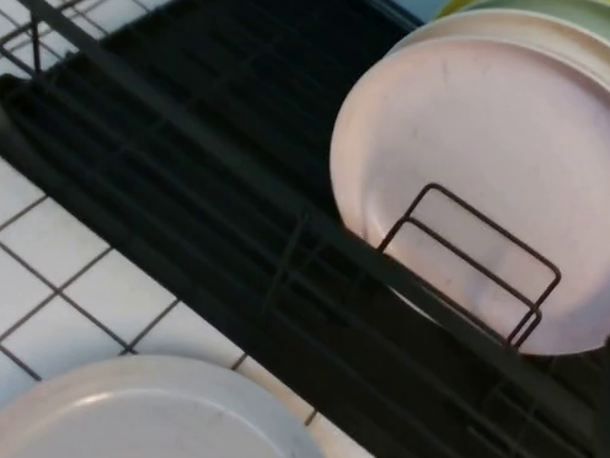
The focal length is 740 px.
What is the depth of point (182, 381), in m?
0.398
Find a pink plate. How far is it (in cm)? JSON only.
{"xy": [510, 184], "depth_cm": 37.2}
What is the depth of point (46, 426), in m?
0.363
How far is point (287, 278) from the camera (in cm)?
43.6
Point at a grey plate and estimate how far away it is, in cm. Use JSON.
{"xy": [130, 416], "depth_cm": 38.1}
